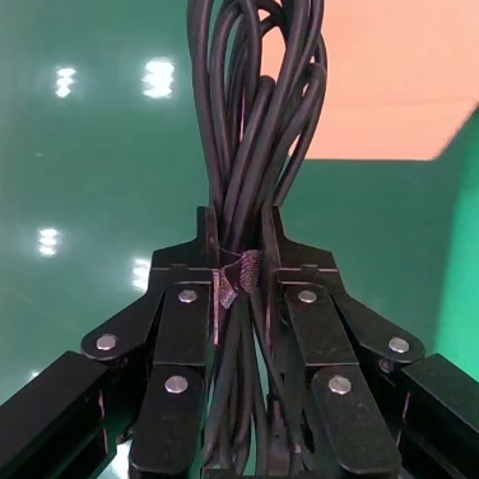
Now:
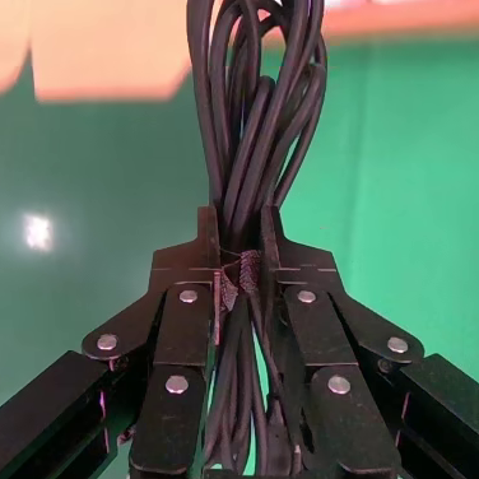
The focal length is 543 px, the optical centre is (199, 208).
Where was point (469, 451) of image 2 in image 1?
on the gripper
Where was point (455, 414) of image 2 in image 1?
on the gripper
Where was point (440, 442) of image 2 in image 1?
on the gripper
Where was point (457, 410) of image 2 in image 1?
on the gripper
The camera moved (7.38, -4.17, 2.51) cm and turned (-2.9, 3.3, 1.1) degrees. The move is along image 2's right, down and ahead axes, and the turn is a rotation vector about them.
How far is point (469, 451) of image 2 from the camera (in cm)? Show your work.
In image 1: it moves with the camera, so can't triangulate
Depth ≈ 8.8 cm
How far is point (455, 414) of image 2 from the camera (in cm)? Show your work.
In image 1: it moves with the camera, so can't triangulate
Depth ≈ 8.9 cm
